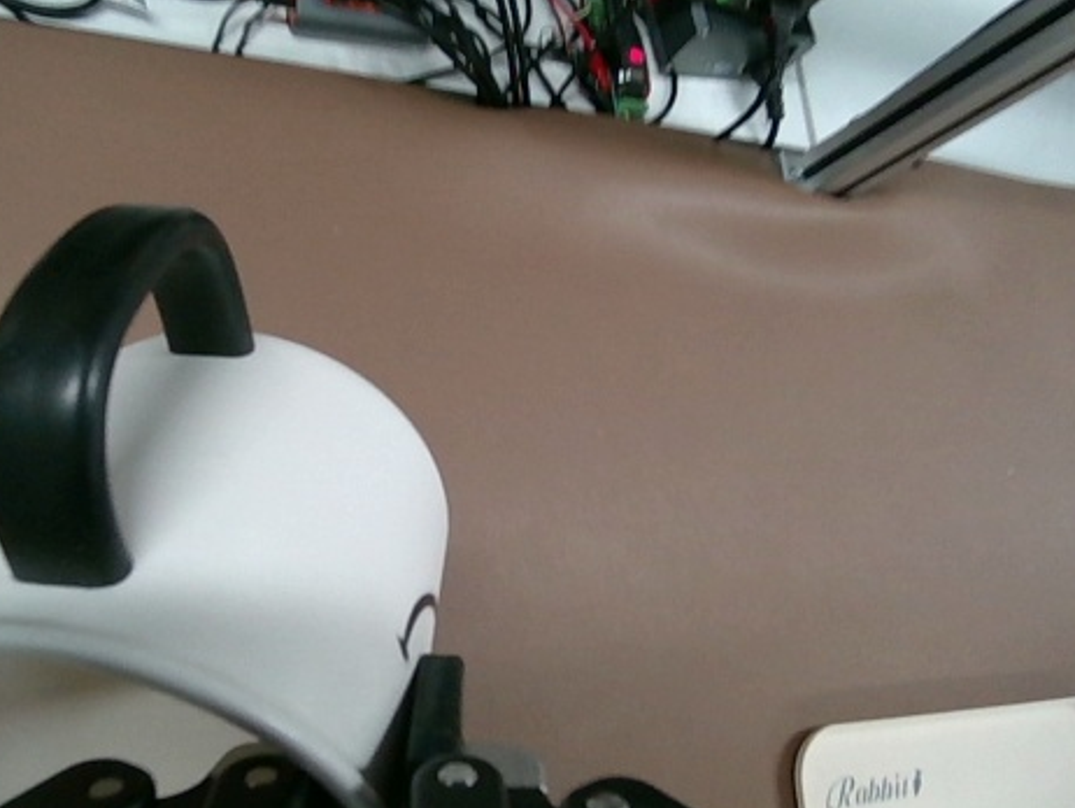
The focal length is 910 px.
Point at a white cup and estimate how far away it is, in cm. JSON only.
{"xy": [275, 499], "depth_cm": 14.6}
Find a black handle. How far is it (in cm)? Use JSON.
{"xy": [59, 336], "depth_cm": 11.2}
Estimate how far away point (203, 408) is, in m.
0.157
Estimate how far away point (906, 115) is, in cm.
62.9
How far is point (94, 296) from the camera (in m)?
0.117
